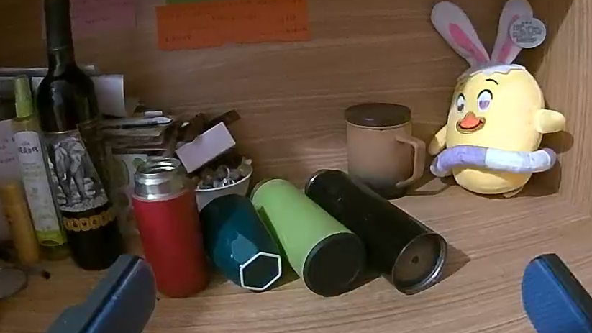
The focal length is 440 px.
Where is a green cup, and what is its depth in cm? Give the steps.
Position in the image: (325, 253)
Edges: (284, 254), (330, 216)
Apparent span = √((330 − 284)² + (254 − 216)²) = 60 px
Actual span ≈ 5.7 cm
Distance from the camera = focal length × actual span / apparent span = 440 × 5.7 / 60 = 41.8 cm
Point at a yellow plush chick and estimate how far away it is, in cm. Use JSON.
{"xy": [497, 104], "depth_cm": 54.2}
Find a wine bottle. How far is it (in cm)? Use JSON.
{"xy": [65, 98], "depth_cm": 38.4}
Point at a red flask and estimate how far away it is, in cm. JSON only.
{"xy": [169, 234], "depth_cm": 37.0}
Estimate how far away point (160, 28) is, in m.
0.558
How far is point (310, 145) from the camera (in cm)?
64.7
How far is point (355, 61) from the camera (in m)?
0.629
